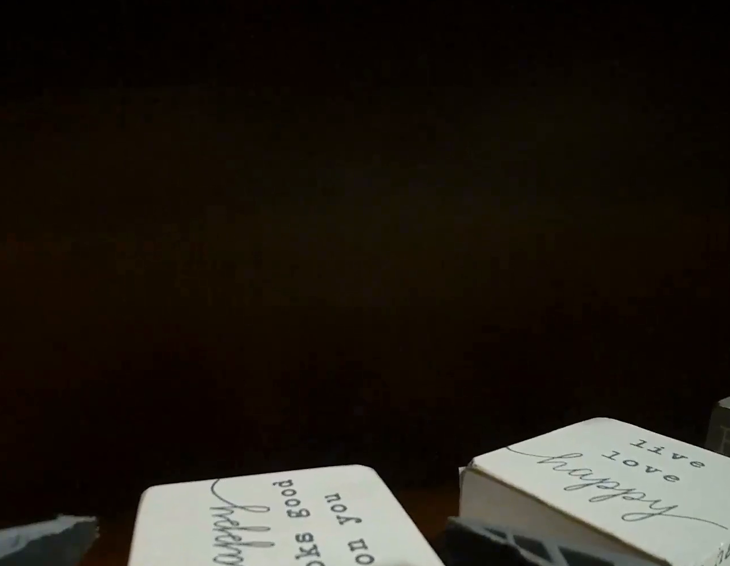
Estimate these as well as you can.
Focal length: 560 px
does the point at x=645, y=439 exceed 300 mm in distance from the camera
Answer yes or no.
no
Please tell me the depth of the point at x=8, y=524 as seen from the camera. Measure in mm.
Somewhere near 264 mm.
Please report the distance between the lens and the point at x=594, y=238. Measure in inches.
15.1 in, roughly.
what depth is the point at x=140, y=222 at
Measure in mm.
314 mm.
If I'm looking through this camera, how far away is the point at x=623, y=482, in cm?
That's 16.4 cm.
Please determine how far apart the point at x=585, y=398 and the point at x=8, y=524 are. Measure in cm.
It's about 38.2 cm.
